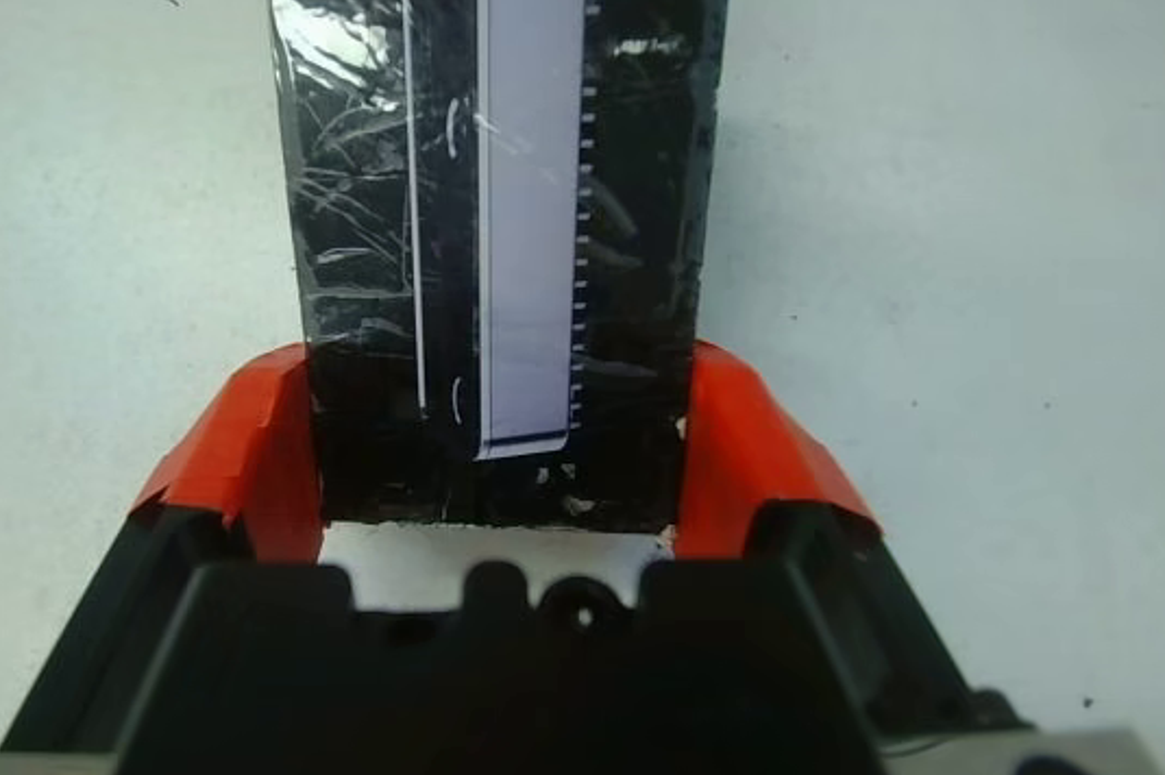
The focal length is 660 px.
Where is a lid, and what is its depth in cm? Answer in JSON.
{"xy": [491, 175], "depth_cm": 9.8}
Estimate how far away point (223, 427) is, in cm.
9.3
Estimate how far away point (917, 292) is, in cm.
16.7
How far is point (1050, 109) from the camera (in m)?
0.176
